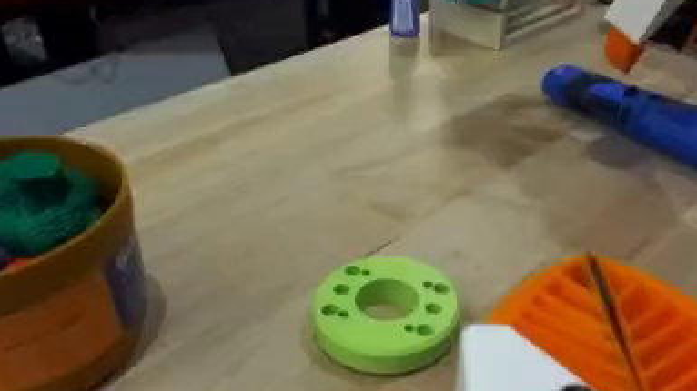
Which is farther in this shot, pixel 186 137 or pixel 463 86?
pixel 463 86

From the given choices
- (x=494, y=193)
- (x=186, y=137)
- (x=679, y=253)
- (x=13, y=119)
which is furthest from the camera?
(x=13, y=119)

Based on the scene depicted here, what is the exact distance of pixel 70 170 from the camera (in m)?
0.399

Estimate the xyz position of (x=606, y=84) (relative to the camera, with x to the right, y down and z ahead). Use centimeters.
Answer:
(24.1, -10.4, 60.3)

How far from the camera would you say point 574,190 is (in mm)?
524

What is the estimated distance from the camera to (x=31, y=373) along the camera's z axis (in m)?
0.340

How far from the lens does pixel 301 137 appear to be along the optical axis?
613mm

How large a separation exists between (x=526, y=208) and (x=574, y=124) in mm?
154

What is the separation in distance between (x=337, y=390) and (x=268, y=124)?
1.073 ft

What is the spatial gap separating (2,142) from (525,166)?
378 mm

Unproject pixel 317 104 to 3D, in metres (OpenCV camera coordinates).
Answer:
(-0.028, -0.089, 0.669)

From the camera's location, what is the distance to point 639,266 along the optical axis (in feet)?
1.448

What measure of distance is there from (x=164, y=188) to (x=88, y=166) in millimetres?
147

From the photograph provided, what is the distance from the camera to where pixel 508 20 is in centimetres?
77.2

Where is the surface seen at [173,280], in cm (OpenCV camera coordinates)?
(-11.4, 5.7, 45.2)

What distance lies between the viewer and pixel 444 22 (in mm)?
820

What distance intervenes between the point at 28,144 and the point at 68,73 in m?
1.274

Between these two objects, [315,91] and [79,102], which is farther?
[79,102]

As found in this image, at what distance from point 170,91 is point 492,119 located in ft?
3.409

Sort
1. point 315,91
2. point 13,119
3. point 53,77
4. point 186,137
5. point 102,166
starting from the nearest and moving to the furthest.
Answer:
point 102,166 → point 186,137 → point 315,91 → point 13,119 → point 53,77

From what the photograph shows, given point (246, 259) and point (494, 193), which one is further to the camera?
point (494, 193)

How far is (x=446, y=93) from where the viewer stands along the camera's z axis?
682 millimetres

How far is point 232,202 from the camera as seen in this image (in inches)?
20.78
